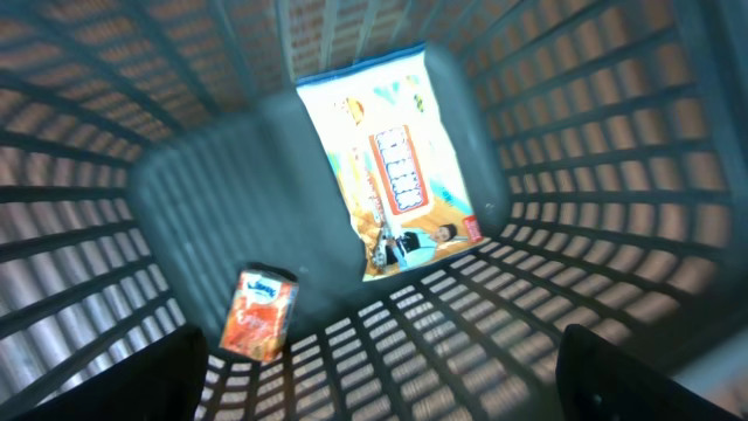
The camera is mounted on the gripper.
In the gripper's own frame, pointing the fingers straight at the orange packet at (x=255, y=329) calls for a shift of 11 cm left and 18 cm down.
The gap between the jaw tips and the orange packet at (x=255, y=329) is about 29 cm.
